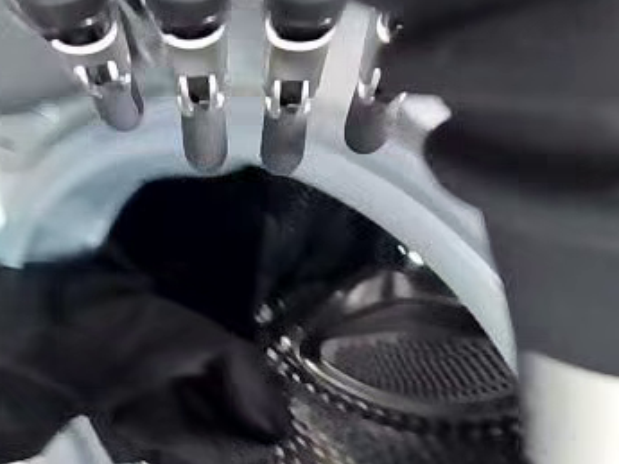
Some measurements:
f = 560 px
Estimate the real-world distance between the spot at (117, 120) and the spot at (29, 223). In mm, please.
176
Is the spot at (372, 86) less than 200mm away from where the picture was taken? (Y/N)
Y
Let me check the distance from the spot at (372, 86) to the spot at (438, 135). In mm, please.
66
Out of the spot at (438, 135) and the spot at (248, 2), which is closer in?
spot at (438, 135)
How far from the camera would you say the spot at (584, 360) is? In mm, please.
77
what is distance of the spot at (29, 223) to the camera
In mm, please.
294
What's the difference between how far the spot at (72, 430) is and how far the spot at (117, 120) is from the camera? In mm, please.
180
